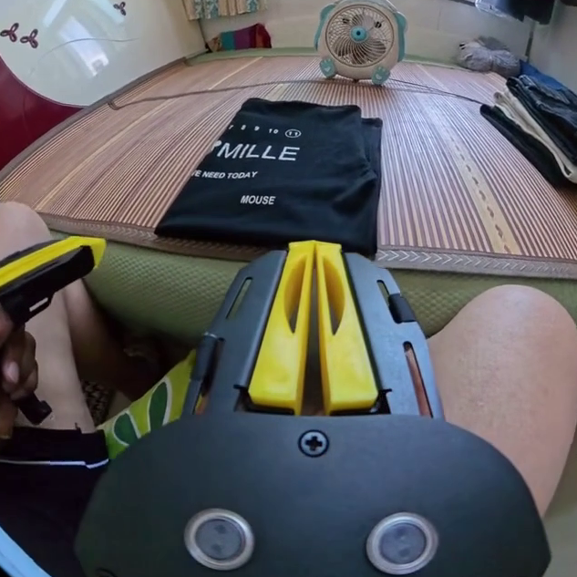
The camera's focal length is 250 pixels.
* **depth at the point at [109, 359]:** 46.6 centimetres
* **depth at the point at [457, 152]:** 40.8 centimetres
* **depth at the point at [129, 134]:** 64.1 centimetres
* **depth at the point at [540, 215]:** 28.9 centimetres
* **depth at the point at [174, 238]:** 37.6 centimetres
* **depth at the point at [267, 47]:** 137.1 centimetres
